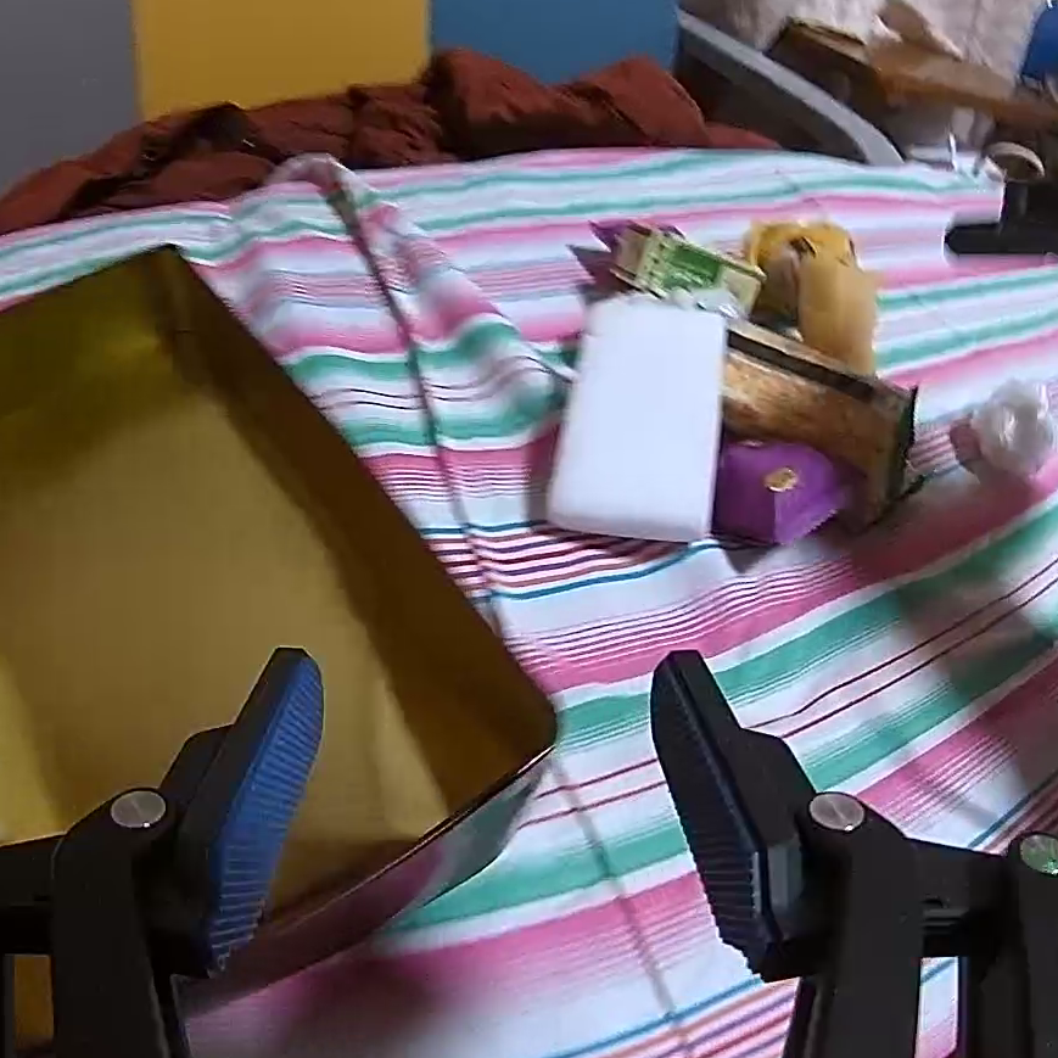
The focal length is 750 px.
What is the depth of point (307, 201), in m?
0.447
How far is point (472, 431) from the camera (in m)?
0.308
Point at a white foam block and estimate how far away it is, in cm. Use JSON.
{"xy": [639, 423], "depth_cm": 27.3}
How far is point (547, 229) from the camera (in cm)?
43.7
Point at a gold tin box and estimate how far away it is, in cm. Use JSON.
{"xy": [133, 505], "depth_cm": 27.3}
